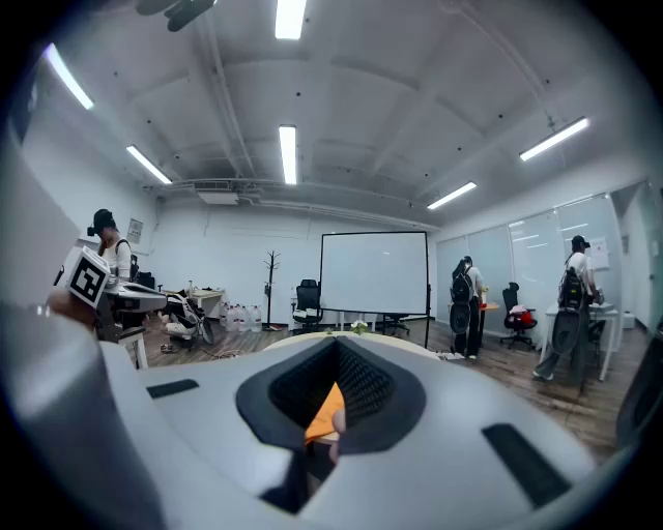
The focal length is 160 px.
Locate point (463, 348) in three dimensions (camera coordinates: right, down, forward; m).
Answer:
(1.988, 1.389, 1.867)

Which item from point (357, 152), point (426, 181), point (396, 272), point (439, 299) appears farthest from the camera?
point (439, 299)

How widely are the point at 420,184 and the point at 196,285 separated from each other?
626.6 centimetres

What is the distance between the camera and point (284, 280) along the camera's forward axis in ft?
11.21

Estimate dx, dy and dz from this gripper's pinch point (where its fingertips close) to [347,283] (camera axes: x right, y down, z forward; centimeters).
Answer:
(11.9, 19.9, 161.4)

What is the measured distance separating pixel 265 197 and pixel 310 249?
5.414 feet

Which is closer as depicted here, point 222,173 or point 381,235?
point 381,235

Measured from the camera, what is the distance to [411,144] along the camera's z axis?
98.76 inches

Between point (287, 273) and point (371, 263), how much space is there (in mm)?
2351

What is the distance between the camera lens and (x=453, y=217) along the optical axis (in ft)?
12.24

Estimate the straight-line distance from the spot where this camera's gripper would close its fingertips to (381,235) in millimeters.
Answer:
1698

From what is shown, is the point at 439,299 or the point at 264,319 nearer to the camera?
the point at 264,319

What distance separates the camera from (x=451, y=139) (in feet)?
6.97

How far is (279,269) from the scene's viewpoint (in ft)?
11.28

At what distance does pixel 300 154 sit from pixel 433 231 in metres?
4.36

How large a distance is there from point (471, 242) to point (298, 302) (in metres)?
4.33

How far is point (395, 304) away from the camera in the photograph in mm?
1566

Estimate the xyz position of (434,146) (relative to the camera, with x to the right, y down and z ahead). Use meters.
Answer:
(1.951, -2.299, 2.419)

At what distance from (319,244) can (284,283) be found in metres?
1.24

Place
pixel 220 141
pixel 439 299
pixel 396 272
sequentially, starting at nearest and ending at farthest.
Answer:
pixel 396 272, pixel 220 141, pixel 439 299

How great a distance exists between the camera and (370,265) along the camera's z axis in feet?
5.53

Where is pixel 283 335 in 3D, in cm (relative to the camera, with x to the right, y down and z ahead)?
(-107.5, 150.0, 282.7)

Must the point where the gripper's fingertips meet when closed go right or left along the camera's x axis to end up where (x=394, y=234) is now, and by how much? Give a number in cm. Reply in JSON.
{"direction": "right", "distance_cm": 63.6}

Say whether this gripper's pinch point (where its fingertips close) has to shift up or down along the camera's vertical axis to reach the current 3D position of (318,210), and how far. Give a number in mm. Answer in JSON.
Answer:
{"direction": "up", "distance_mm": 1208}

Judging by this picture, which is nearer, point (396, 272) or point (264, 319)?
point (396, 272)

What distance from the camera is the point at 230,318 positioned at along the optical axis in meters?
2.71

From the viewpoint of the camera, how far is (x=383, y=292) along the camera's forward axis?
1.61 metres
